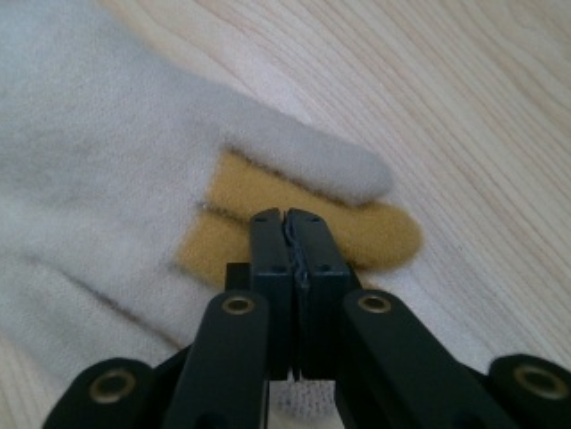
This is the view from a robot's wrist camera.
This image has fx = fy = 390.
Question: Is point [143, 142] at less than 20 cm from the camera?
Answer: Yes

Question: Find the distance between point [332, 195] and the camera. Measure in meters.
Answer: ~0.103 m

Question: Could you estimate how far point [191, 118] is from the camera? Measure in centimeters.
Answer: ~9.8 cm

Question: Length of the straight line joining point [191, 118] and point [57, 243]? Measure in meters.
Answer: ~0.047 m

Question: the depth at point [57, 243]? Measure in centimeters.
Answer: ~9.5 cm

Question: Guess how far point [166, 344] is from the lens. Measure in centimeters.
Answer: ~8.8 cm

